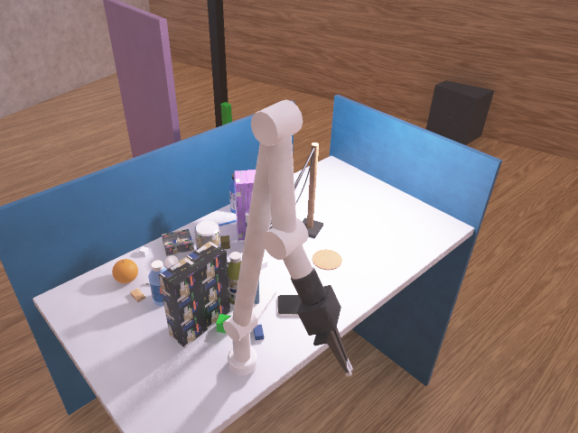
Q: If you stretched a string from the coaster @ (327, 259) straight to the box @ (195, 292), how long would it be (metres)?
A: 0.5 metres
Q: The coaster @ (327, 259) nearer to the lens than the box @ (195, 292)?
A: no
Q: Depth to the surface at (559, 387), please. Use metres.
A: 2.2 metres
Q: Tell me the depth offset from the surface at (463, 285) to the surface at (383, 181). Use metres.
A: -0.8 metres
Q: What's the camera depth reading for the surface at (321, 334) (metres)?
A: 0.8 metres
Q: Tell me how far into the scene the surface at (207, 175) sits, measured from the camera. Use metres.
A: 1.9 metres
